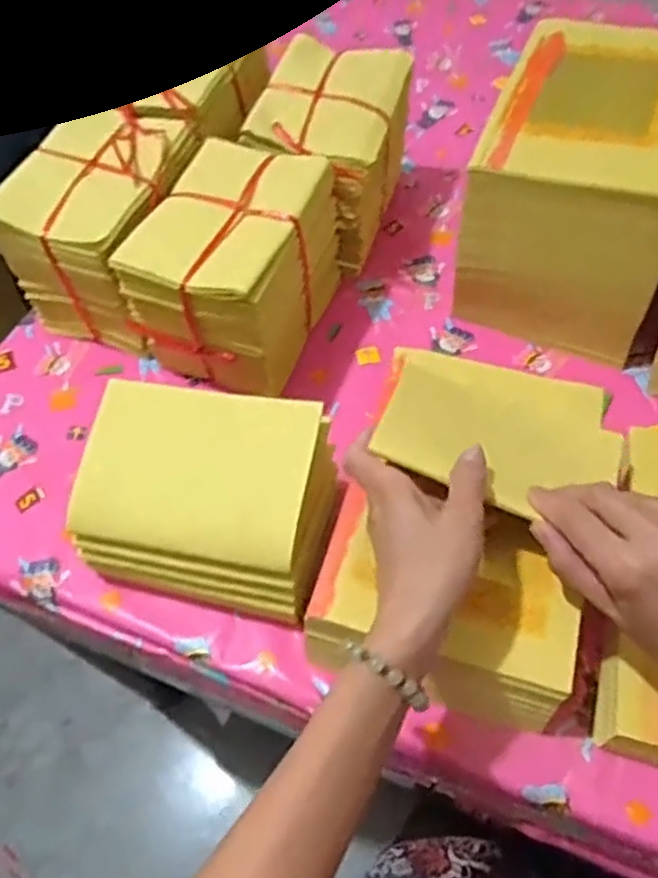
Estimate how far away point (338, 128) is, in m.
0.627
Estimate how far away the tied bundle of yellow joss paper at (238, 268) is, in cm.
60.0
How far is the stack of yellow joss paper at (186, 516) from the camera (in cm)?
49.6
